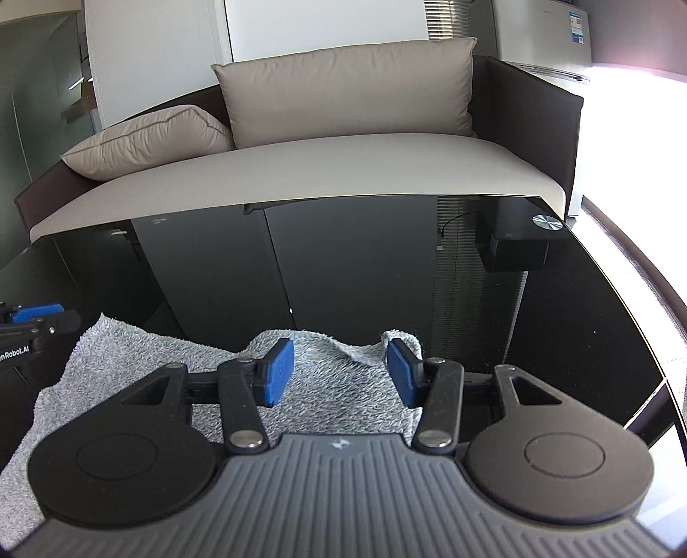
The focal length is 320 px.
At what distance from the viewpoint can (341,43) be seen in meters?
1.117

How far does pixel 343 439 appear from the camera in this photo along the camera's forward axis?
5.6 centimetres

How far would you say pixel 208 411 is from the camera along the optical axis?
0.154 metres

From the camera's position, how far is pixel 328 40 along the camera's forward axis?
1.119m

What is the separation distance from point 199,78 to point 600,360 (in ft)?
5.699

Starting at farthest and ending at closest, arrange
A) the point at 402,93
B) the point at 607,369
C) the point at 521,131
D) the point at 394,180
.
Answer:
the point at 402,93, the point at 521,131, the point at 394,180, the point at 607,369

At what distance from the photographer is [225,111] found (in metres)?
1.172

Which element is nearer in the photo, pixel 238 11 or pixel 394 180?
pixel 394 180

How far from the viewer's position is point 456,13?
3.835 feet

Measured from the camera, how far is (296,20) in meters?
1.078

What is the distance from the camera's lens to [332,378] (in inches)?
7.04

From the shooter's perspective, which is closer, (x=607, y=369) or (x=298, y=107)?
(x=607, y=369)

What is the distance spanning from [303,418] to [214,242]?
0.271 meters

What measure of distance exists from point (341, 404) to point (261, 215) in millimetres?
304

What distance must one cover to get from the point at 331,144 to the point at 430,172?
15.62 inches

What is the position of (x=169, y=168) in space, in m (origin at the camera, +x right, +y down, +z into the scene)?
(-0.647, -0.389, 1.030)

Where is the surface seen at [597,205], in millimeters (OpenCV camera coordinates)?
(1288, -332, 1192)

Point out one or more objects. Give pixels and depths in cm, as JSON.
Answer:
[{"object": "round metal disc", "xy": [548, 223], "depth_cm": 31.3}, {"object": "towel", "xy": [335, 382], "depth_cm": 17.6}]
